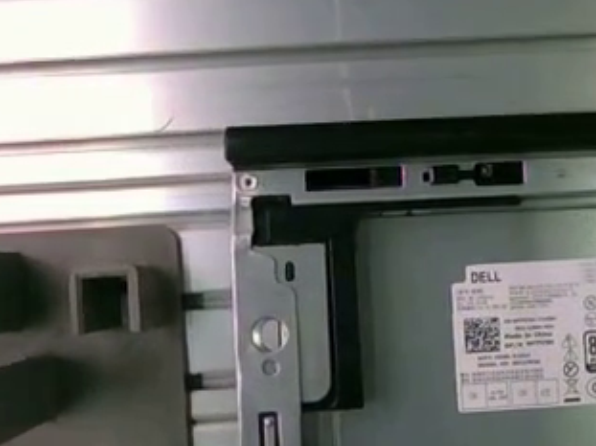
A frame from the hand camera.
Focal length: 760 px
**Question:** Tell me if point (62, 43) is farther away than point (261, 253).
A. Yes
B. No
**Answer:** A

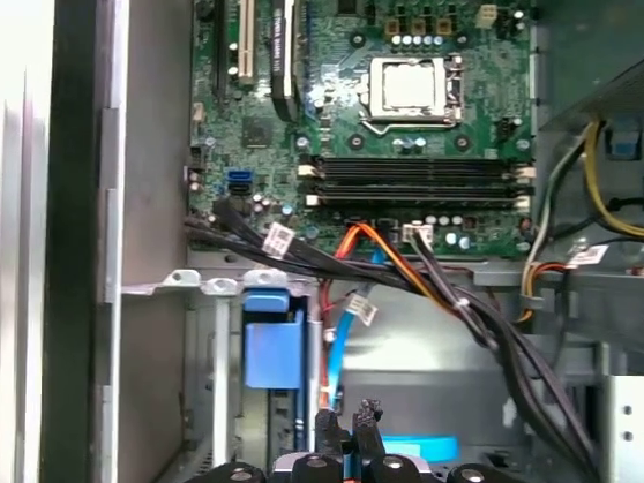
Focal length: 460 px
**Question:** Tell me if point (308, 387) is farther away than point (439, 5).
A. Yes
B. No
**Answer:** B

